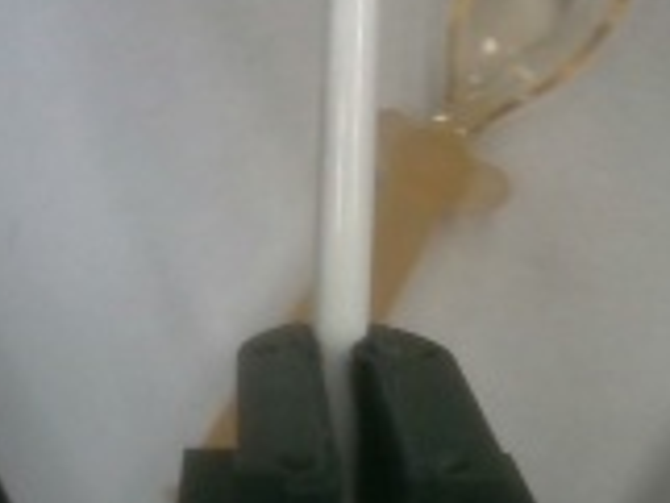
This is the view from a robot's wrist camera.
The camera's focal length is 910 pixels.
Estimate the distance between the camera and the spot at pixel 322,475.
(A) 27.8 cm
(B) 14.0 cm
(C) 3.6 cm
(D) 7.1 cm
(D)

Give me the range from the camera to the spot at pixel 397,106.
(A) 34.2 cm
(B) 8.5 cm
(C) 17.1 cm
(C)

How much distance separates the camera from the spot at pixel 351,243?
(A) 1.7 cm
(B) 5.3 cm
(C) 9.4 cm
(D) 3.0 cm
(C)

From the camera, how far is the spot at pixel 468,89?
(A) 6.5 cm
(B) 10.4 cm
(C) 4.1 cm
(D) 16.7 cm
(D)

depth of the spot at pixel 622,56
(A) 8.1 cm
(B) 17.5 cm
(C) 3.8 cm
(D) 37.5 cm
(B)

